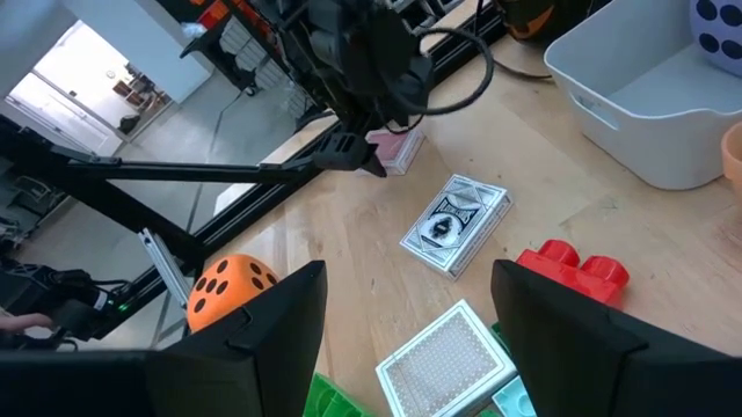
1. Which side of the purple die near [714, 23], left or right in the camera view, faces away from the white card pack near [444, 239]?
right
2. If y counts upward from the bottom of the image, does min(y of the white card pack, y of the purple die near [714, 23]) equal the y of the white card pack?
yes
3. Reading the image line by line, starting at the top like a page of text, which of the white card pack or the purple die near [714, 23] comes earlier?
the purple die
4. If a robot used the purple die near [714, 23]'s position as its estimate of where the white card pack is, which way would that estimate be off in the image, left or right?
right
